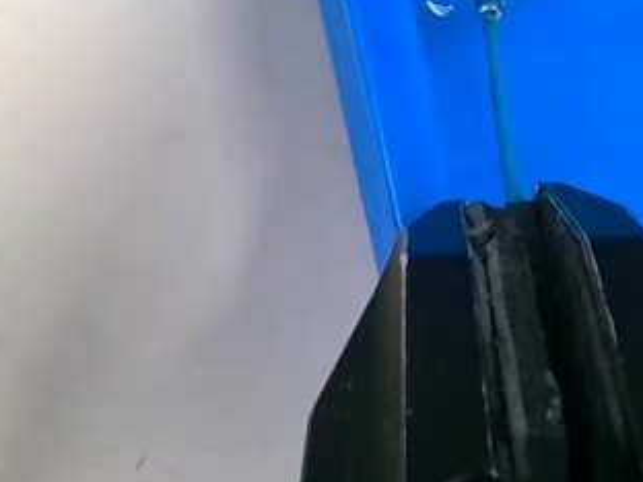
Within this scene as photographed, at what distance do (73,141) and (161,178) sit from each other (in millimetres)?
22

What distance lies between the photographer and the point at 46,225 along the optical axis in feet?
0.629

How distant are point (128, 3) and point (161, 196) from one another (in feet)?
0.167

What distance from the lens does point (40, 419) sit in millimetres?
183

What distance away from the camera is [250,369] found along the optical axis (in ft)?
0.606

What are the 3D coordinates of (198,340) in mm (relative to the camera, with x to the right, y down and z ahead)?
(-26, 22, 186)

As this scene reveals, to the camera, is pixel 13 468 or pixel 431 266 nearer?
pixel 431 266

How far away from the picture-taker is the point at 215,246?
0.626 feet

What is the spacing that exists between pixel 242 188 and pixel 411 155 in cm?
9.5

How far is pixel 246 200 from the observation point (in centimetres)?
19.3

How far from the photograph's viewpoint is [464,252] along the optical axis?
0.074 metres

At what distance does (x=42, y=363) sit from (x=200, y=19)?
88mm

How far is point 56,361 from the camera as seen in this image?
7.30 inches

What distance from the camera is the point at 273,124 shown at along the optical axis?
0.648ft

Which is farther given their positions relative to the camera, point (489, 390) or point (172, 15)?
point (172, 15)

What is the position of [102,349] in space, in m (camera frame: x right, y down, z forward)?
(-0.047, 0.023, 0.186)

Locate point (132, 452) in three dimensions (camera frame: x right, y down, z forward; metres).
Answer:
(-0.039, 0.044, 0.181)

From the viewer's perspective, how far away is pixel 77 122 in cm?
19.7

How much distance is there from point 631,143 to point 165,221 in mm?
110

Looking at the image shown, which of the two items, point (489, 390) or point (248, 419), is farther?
point (248, 419)
